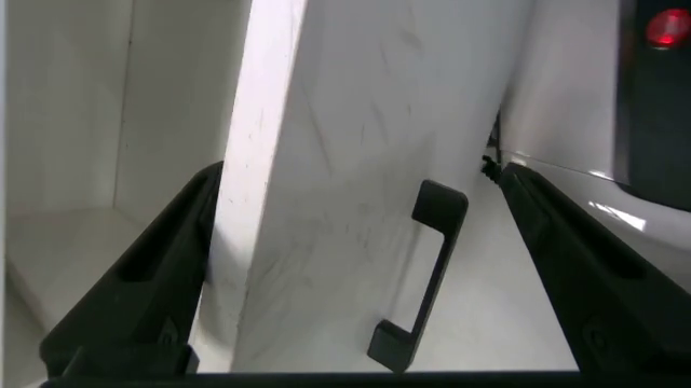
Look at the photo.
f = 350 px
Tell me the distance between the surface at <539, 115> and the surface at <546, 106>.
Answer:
About 1 centimetre.
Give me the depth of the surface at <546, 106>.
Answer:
About 31 centimetres.
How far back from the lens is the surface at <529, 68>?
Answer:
About 31 centimetres.
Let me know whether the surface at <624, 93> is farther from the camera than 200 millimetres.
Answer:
Yep.
